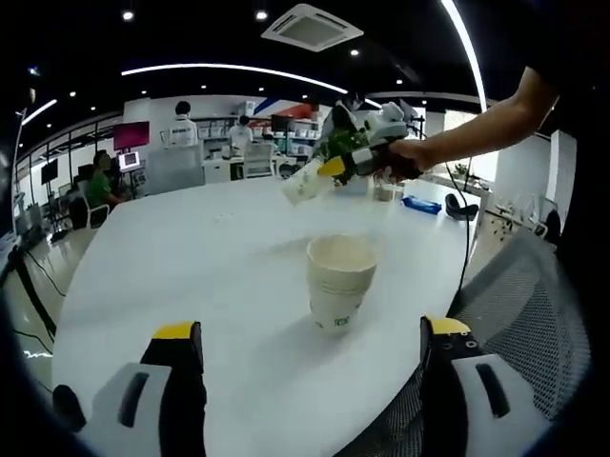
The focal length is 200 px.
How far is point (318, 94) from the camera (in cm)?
553.4
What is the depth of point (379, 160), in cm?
32.0
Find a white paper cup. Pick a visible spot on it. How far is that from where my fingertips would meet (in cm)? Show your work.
Where the fingertips would meet: pixel (305, 305), depth ~ 12.4 cm
White paper cup: pixel (303, 185), depth ~ 35.7 cm
Forward = object depth - fingertip depth = 35.7 - 12.4 = 23.3 cm
Right of the fingertips ~ -0.9 cm
Down from the fingertips ~ -12.7 cm
Straight-line distance = sqrt(forward**2 + right**2 + down**2) = sqrt(23.3**2 + (-0.9)**2 + (-12.7)**2) = 26.6 cm
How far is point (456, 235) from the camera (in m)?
0.524
